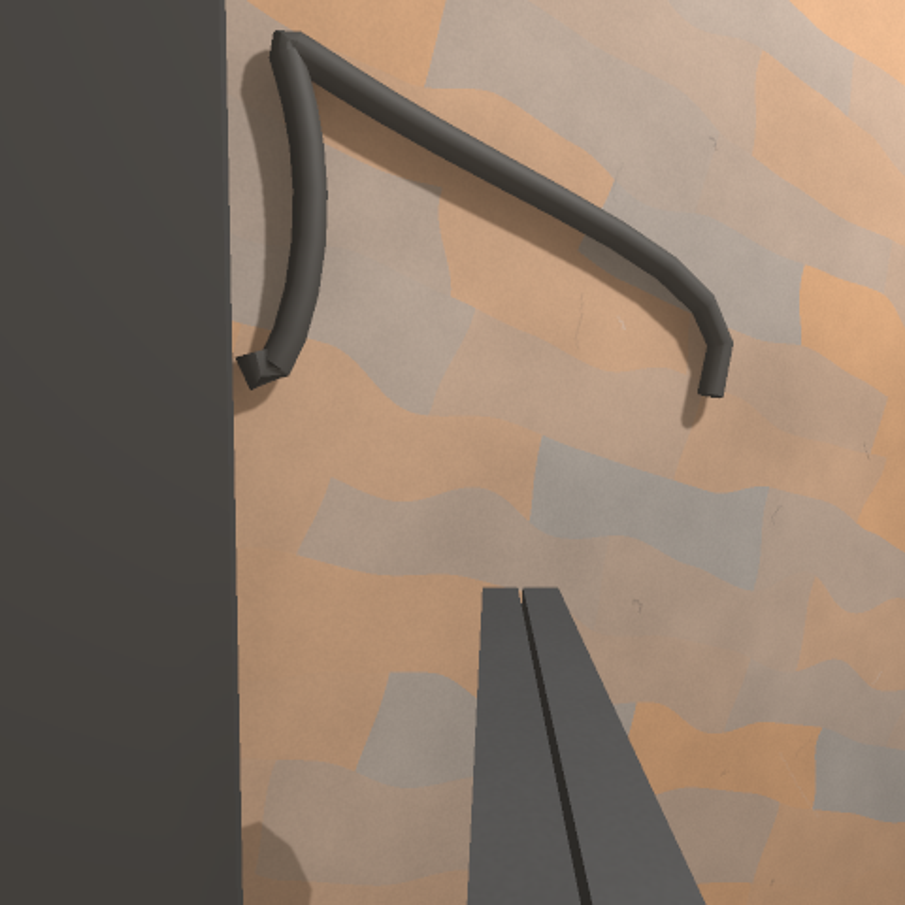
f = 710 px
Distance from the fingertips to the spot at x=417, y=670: 4 centimeters.
